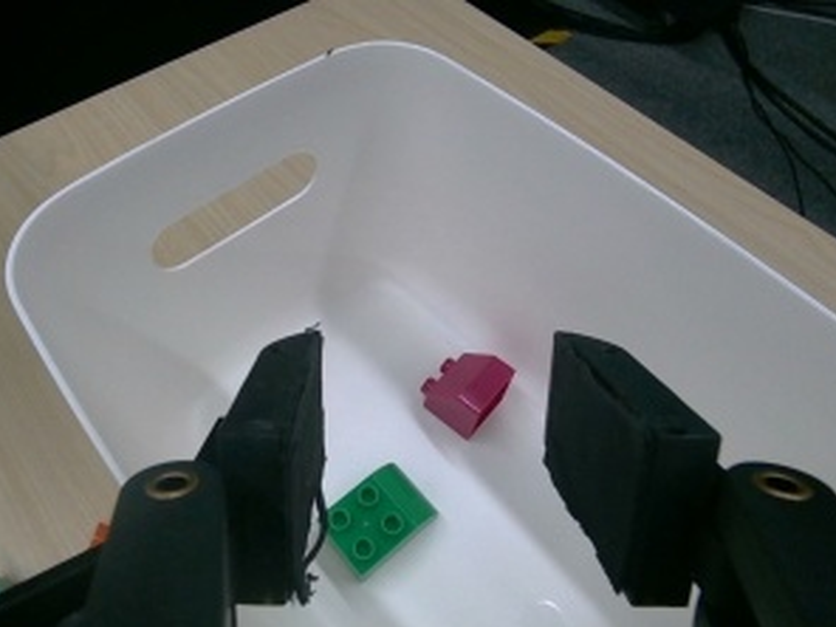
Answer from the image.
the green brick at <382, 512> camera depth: 27.4 centimeters
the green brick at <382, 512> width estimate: 4.2 centimeters
